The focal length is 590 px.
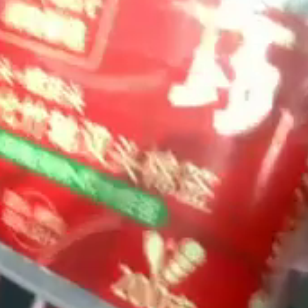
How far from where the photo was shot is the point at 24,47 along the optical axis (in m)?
0.15

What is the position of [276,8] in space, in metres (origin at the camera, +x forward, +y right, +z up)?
(0.130, 0.024, 0.030)

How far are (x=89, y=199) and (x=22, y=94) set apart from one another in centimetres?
3.2

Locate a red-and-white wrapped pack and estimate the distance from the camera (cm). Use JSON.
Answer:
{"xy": [172, 119], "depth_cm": 13.7}

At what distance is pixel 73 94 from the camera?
0.14 metres

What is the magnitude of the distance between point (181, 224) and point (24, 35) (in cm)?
6.1

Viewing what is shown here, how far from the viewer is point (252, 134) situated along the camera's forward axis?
0.438 feet

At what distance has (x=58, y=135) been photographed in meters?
0.15

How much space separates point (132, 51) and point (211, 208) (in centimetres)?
4.0

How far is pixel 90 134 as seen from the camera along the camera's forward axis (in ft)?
0.47

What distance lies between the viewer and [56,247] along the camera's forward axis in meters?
0.15

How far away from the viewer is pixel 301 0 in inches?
5.07

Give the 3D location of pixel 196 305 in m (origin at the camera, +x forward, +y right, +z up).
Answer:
(0.143, 0.010, -0.037)

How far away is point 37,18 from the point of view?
0.15 metres
